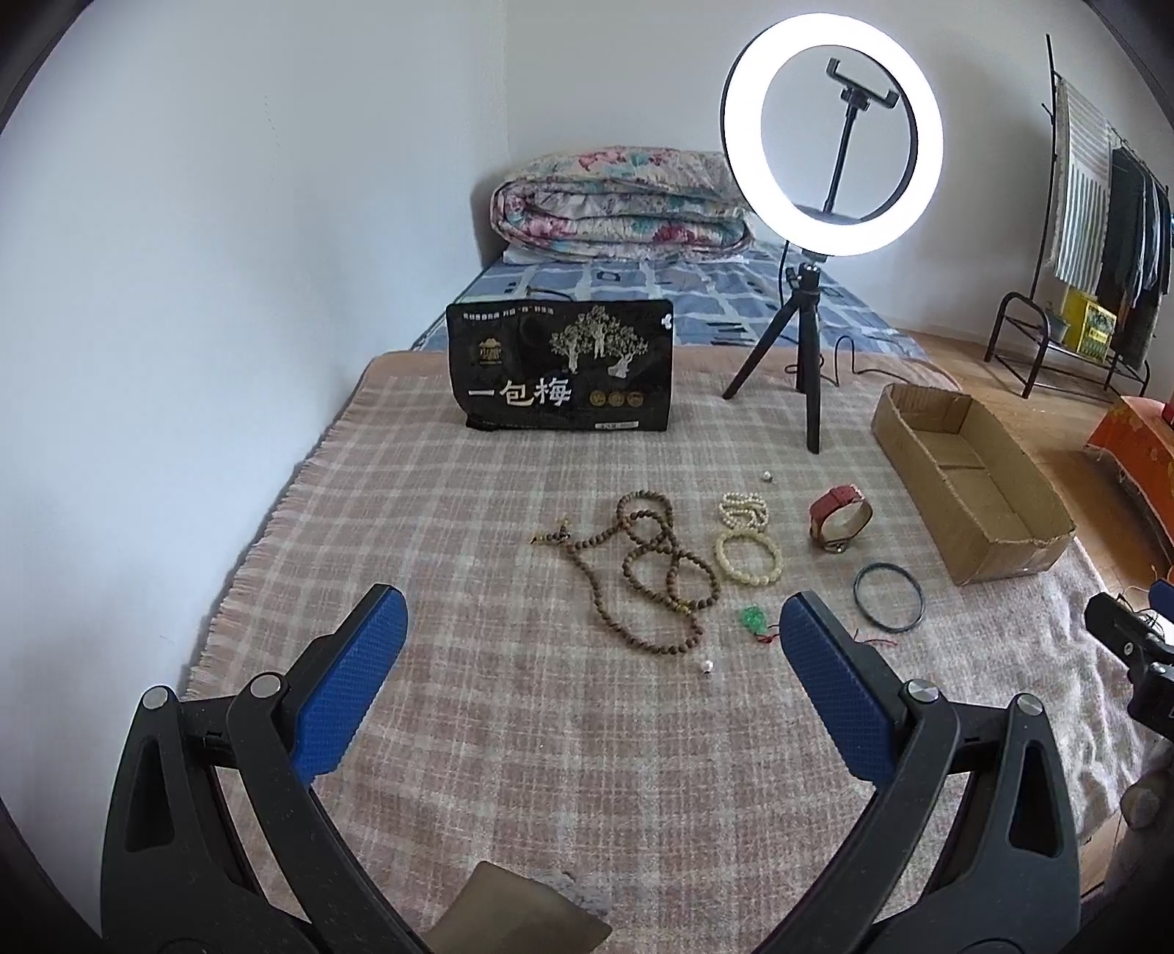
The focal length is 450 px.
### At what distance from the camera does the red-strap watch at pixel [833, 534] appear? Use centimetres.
35.4

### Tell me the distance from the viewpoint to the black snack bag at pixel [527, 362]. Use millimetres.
461

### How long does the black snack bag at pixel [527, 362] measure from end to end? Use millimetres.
234

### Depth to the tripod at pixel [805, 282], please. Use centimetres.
41.2

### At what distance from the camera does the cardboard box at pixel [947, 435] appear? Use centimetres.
45.9

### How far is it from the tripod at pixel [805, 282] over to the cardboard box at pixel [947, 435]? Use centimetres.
29.4

